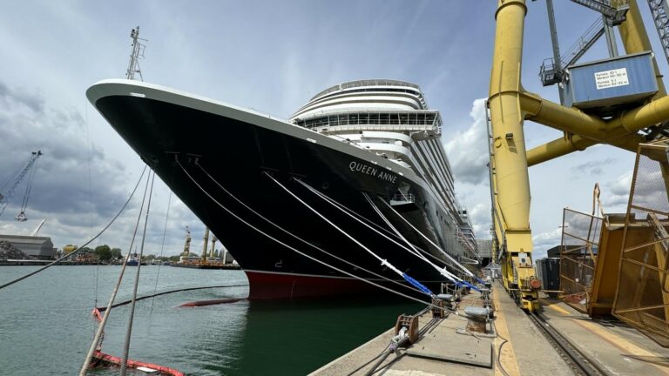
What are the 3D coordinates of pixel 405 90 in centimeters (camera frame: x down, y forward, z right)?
(-756, 2531, 552)

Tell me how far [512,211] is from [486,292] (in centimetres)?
321

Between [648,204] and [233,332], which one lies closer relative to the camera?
[648,204]

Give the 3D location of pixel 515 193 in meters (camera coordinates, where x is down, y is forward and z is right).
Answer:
(0.19, 11.10, 6.17)

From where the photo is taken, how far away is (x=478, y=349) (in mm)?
5008

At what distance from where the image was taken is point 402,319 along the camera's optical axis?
217 inches

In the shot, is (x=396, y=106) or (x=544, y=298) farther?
(x=396, y=106)

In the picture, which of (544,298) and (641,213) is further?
(544,298)

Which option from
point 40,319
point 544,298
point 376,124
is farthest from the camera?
point 376,124

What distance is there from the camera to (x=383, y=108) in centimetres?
1908

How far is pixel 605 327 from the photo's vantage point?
738 cm

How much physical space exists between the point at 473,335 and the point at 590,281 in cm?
638

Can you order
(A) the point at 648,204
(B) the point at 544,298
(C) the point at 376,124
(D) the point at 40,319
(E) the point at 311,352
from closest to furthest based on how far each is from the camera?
(A) the point at 648,204 → (E) the point at 311,352 → (D) the point at 40,319 → (B) the point at 544,298 → (C) the point at 376,124

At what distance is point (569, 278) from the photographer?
11.0 meters

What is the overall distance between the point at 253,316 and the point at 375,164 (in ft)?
22.4

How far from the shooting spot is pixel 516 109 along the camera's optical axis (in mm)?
11648

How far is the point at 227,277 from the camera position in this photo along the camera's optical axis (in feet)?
143

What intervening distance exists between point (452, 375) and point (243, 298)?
45.3 ft

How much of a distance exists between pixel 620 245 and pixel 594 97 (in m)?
8.33

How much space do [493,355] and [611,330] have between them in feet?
14.4

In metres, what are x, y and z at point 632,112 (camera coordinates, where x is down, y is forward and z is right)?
(-3.03, 13.06, 11.98)

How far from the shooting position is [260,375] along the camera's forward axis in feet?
20.7

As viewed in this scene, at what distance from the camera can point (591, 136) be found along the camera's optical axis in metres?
13.9
